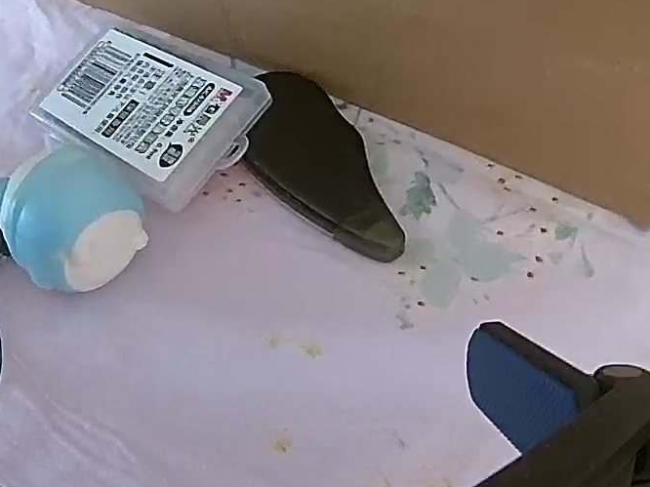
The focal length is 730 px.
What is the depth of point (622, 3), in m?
0.156
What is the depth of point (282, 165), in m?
0.246
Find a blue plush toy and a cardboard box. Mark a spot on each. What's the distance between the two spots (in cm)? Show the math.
Blue plush toy: at (68, 216), depth ≈ 21.6 cm
Cardboard box: at (605, 79), depth ≈ 17.9 cm
Offset across the image ≈ 15.6 cm
Depth offset = 21.6 − 17.9 = 3.7 cm
Total distance = √(offset across the image² + depth offset²) = √(15.6² + 3.7²) = 16.0 cm
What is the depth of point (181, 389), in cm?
21.9
